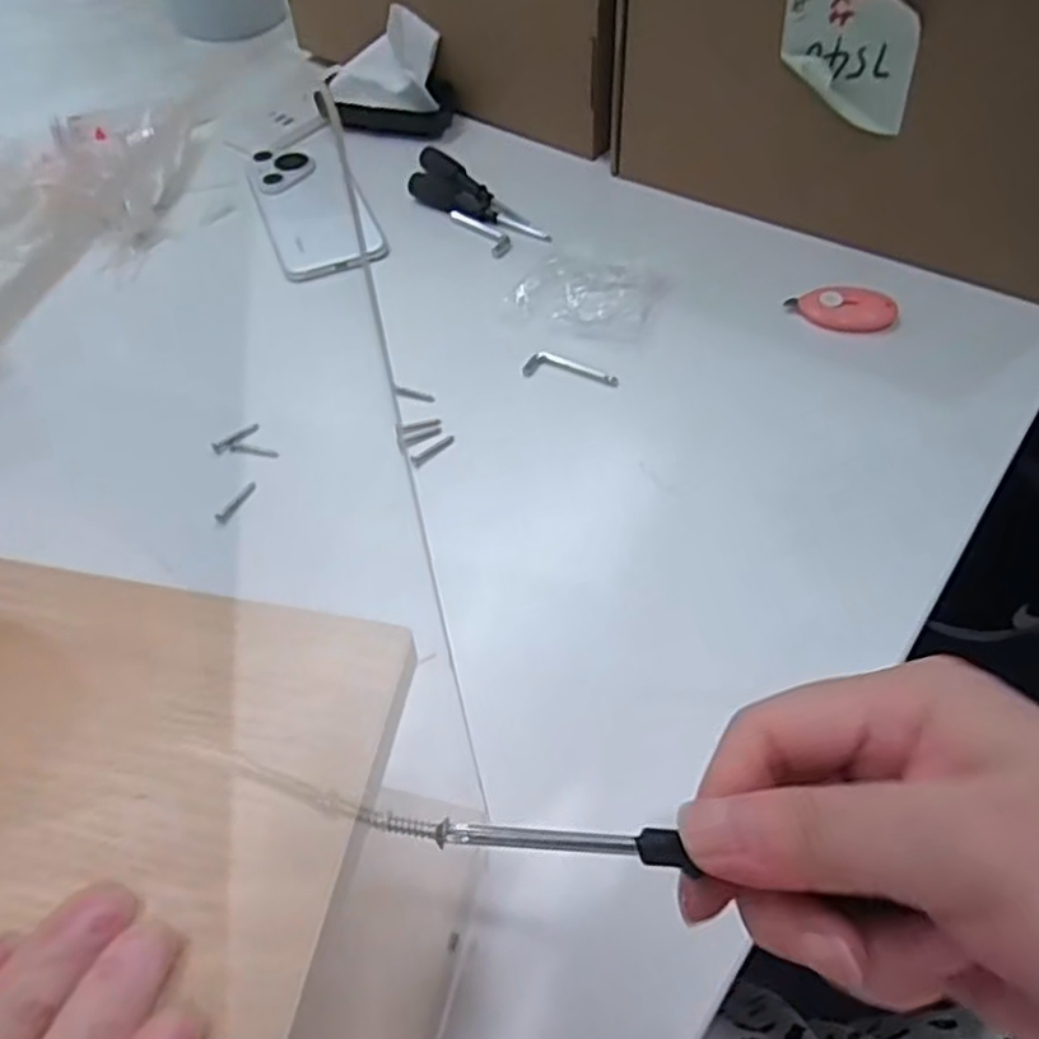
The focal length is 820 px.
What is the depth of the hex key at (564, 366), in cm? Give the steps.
Edge pixels: (521, 368), (618, 380)
True size across the line of sight ≈ 5.8 cm
Apparent size = √((618 − 521)² + (380 − 368)²) = 98 px
Depth = focal length × true size / apparent size = 820 × 5.8 / 98 = 48.5 cm
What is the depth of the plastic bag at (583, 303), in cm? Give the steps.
Edge pixels: (511, 289), (654, 308)
True size across the line of sight ≈ 9.1 cm
Apparent size = √((654 − 511)² + (308 − 289)²) = 144 px
Depth = focal length × true size / apparent size = 820 × 9.1 / 144 = 51.8 cm
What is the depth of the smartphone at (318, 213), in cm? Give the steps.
Edge pixels: (286, 150), (341, 271)
True size across the line of sight ≈ 9.5 cm
Apparent size = √((341 − 286)² + (271 − 150)²) = 133 px
Depth = focal length × true size / apparent size = 820 × 9.5 / 133 = 58.6 cm
